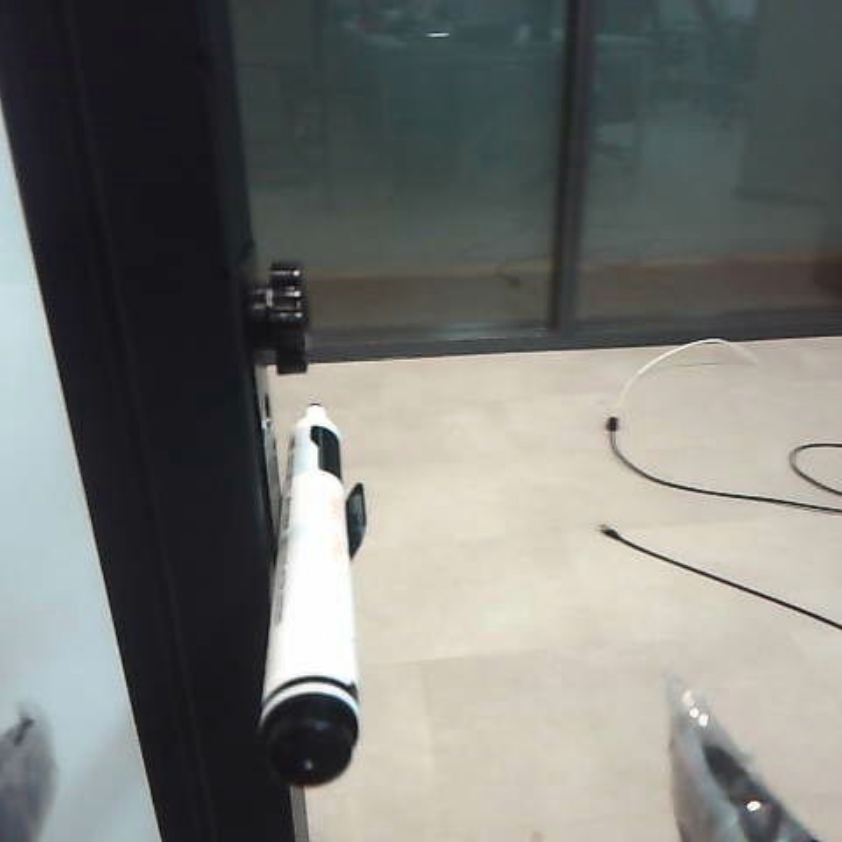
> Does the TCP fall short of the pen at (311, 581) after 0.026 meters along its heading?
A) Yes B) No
A
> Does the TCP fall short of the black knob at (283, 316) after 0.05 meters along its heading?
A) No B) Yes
B
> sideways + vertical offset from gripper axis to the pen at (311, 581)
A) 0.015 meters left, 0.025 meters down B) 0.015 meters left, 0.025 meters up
A
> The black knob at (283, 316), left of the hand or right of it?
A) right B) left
B
